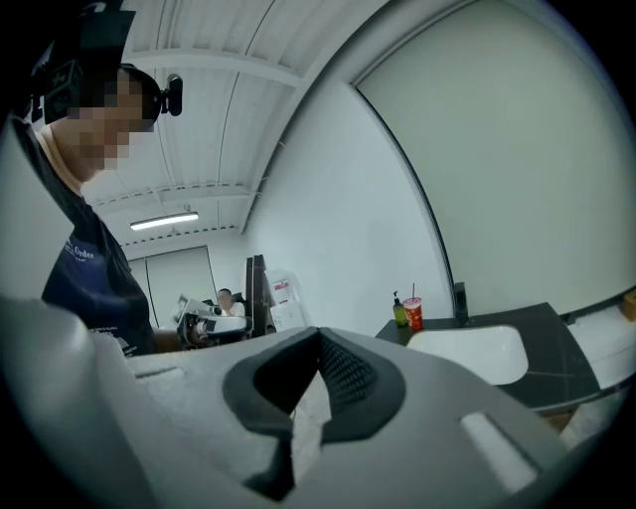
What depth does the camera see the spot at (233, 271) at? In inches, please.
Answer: The spot at (233, 271) sits about 140.6 in away.
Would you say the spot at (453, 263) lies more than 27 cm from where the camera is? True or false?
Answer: true
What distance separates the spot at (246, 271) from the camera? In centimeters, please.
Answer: 261.6 cm, roughly.
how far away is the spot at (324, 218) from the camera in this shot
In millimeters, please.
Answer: Estimated at 1221 mm.
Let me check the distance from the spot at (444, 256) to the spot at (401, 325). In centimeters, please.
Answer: Around 44.0 cm, point to point.
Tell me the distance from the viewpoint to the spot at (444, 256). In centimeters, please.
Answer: 67.9 cm, roughly.
